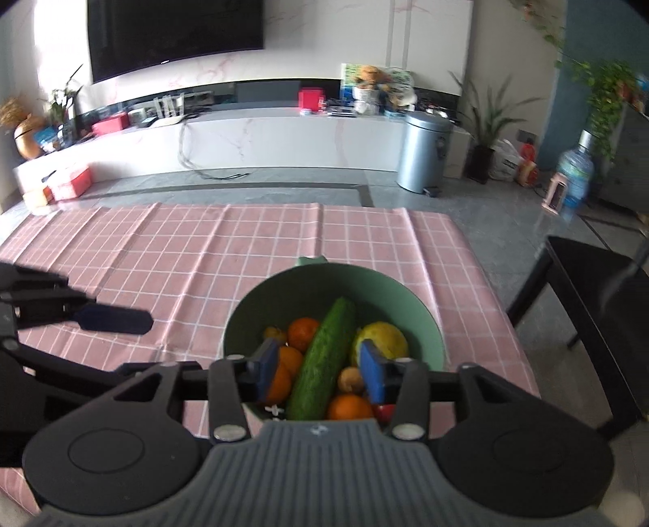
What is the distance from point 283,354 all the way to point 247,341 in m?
0.038

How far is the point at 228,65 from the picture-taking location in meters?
1.457

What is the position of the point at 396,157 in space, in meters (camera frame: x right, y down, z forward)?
(0.441, -0.658, 1.619)

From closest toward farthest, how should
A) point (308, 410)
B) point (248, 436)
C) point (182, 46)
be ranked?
point (248, 436)
point (308, 410)
point (182, 46)

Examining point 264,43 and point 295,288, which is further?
point 264,43

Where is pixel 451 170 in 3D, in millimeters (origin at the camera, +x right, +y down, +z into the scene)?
(798, -616, 1650)

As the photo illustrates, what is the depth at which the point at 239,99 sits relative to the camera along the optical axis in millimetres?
1635

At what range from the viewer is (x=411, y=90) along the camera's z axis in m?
1.494

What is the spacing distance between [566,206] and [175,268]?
2363 millimetres

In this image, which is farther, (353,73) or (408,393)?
(353,73)

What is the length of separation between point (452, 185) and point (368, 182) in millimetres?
526

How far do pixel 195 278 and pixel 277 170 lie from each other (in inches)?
53.46

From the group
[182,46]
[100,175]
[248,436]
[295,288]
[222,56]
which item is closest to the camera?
[248,436]

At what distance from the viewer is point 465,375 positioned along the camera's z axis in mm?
80

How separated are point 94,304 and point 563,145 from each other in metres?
2.737

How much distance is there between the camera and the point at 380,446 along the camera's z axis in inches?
2.03

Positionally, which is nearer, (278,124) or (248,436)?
(248,436)

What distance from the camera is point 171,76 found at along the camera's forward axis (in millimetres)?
1462

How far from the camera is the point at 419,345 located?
0.944 ft

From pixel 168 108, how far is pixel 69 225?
142.5 cm

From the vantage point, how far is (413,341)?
29.7cm

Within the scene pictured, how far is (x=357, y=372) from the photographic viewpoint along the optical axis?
267 mm

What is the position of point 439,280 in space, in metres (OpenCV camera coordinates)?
(0.180, 0.012, 0.434)
